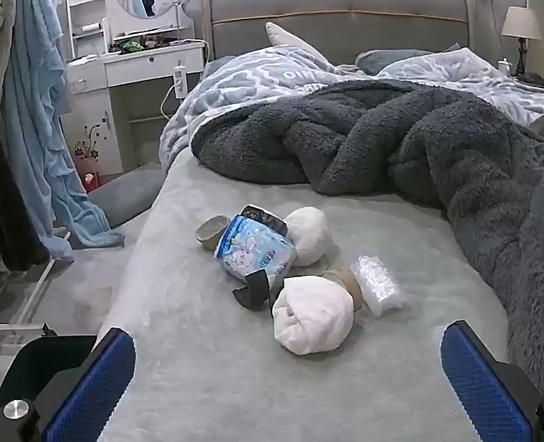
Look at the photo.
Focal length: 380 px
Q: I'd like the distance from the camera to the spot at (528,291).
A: 0.23 m
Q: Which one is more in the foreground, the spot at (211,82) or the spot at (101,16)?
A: The spot at (211,82)
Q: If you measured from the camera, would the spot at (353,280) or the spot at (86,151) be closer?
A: The spot at (353,280)
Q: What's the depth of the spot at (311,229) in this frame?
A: 0.39 m
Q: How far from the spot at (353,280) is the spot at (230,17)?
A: 1.75 m
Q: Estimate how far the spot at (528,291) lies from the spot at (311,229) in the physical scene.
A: 0.22 m
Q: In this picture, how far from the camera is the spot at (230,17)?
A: 1.69 m
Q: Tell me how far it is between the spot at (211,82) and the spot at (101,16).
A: 1.09 m
